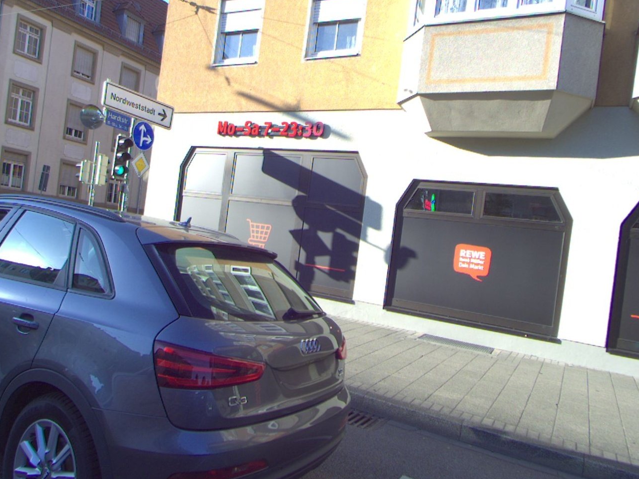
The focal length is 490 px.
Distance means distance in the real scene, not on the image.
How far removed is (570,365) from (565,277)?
1357 millimetres

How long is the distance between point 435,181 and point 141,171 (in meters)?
6.07

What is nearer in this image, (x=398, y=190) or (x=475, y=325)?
(x=475, y=325)

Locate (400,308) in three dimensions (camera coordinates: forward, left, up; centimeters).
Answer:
(954, -153, -126)

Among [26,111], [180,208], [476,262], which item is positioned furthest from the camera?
[26,111]

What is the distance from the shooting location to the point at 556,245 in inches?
334

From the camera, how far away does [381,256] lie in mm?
9678

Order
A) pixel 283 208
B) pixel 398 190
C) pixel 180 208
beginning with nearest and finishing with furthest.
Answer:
pixel 398 190 → pixel 283 208 → pixel 180 208

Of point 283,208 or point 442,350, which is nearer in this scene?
point 442,350

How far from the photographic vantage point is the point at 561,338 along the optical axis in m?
8.29

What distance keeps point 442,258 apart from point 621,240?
2765 mm

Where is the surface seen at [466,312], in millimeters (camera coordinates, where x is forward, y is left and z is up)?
(8982, -2612, -1247)

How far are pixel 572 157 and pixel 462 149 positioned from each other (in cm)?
175

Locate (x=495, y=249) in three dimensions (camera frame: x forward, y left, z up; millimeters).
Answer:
(8861, -3077, -164)

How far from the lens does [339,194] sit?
10.2 meters

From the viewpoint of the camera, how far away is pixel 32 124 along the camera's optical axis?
25776 mm

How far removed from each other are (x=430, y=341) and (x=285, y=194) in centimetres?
433

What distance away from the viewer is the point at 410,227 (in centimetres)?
954

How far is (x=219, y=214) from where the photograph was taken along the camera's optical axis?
37.8 feet

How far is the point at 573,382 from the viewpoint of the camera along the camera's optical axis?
6.94m

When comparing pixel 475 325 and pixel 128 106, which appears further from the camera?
pixel 128 106

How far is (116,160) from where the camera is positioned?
101ft

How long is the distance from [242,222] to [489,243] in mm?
5316
